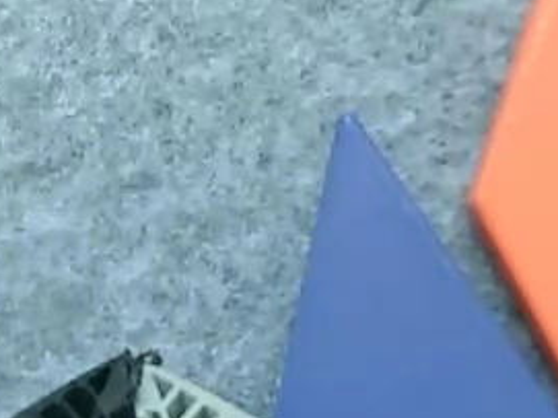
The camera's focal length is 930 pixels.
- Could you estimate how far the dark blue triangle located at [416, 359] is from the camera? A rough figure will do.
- 12 cm
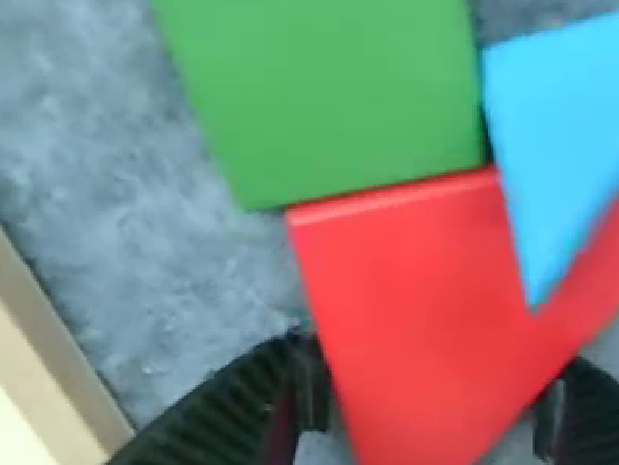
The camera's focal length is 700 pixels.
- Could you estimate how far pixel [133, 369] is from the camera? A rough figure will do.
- 13 cm
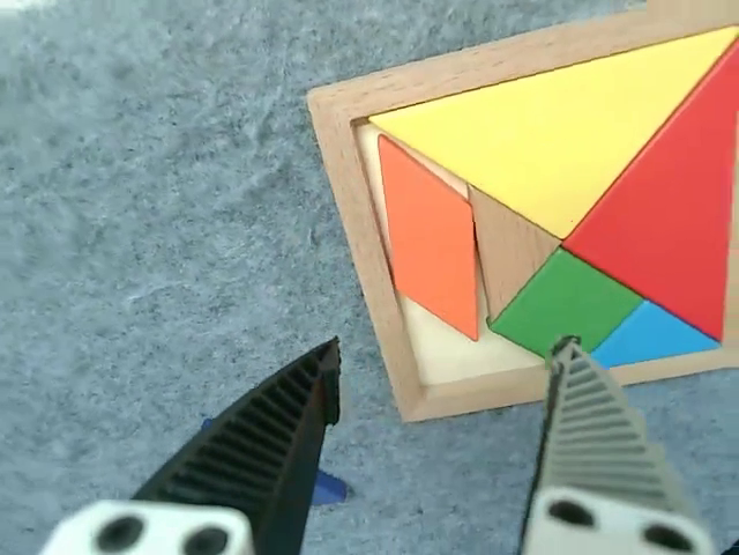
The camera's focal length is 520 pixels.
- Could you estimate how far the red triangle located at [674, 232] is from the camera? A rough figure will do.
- 15 cm
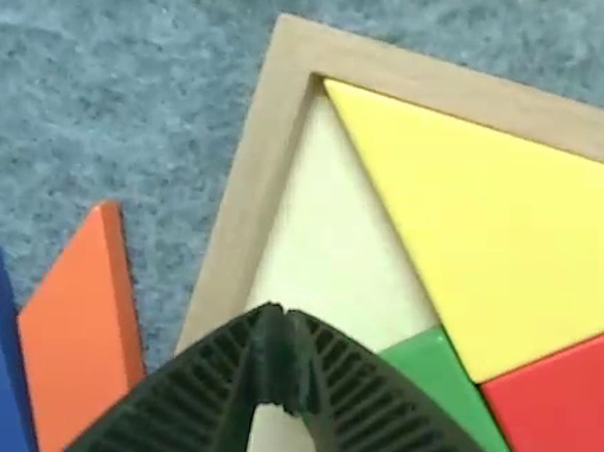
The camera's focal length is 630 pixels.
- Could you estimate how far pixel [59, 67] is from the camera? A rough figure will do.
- 14 cm
